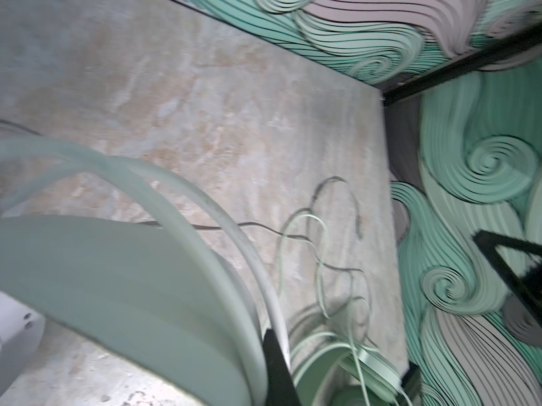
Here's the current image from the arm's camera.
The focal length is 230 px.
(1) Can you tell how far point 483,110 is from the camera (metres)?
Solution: 0.567 m
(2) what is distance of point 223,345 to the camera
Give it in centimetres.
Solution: 6.7 cm
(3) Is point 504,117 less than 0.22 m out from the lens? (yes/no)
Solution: no
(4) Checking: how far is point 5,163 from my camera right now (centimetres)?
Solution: 17.3 cm
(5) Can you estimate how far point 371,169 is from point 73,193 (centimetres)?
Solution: 57.8 cm
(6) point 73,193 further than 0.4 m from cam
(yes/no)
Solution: no
